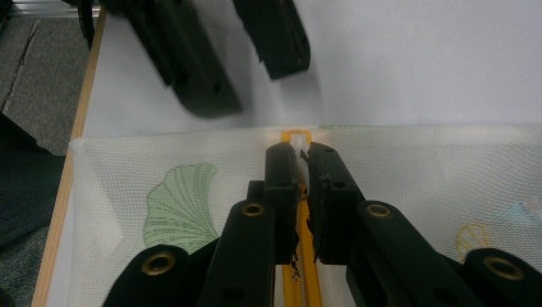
What's the length of the vector from the spot at pixel (x=404, y=141) to the spot at pixel (x=150, y=42)?
a) 116 mm
b) 68 mm
c) 40 mm
a
As seen in the photo, which lies farther from the camera: the spot at pixel (x=159, y=106) or the spot at pixel (x=150, y=42)?
a) the spot at pixel (x=159, y=106)
b) the spot at pixel (x=150, y=42)
a
I need to know: is the spot at pixel (x=404, y=141) over 230 mm from the camera?
a) No
b) Yes
a
What's nearer the camera in this picture, the spot at pixel (x=344, y=205) or the spot at pixel (x=451, y=212)?
a) the spot at pixel (x=344, y=205)
b) the spot at pixel (x=451, y=212)
a
Estimate how far the spot at pixel (x=102, y=239) lies from the spot at pixel (x=344, y=205) in the physical scene.
a) 113 mm
b) 52 mm
a
what depth is the spot at pixel (x=41, y=288) at
a) 120 mm
b) 705 mm
c) 391 mm
d) 217 mm
a
Tell me how far into the scene the spot at pixel (x=102, y=239) sits, measured from the camera.
a) 219 mm
b) 125 mm
b
What's the length of the vector from the spot at pixel (x=451, y=212) to the spot at pixel (x=41, y=288)?
a) 181 mm
b) 325 mm
a
